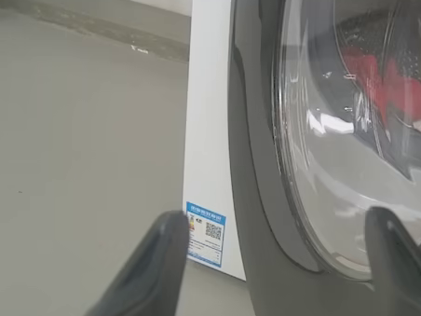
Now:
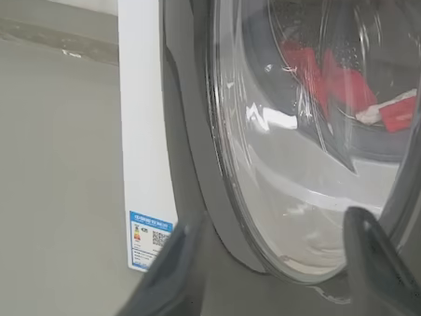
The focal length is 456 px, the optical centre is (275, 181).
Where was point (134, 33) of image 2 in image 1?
[206, 33]
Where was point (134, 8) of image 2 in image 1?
[207, 8]
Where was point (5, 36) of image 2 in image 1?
[79, 29]
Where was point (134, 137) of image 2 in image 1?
[197, 132]
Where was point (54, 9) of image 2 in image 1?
[125, 6]
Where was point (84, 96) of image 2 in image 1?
[148, 90]
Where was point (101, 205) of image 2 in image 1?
[159, 195]
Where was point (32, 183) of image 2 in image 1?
[96, 169]
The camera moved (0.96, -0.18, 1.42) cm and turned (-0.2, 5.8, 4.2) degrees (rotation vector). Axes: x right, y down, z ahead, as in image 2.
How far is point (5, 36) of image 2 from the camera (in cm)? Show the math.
In image 1: (79, 29)
Lens distortion: too large to triangulate
Estimated depth ≈ 123.8 cm
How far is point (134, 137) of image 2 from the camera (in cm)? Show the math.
In image 1: (197, 132)
Lens distortion: small
With the camera's turn undone = (197, 132) rotated by (0.2, -5.8, -4.2) degrees = (145, 137)
Parallax in x = 145 - 134 = 11 px
Pixels from centre = 145 - 275 = -130 px
Depth = (focal length * move right - pixels from centre * move ahead) / parallax = (456 * 0.96 - (-130) * 1.42) / 11 = (437.76 - (-184.6)) / 11 = 622.36 / 11 = 56.6 cm
